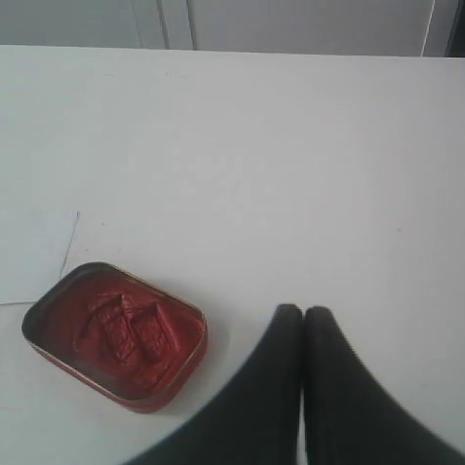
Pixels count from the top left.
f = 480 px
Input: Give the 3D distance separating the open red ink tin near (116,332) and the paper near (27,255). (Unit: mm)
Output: about 136mm
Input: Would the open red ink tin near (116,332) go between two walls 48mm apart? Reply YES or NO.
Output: NO
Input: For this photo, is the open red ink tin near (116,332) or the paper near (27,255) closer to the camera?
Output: the open red ink tin
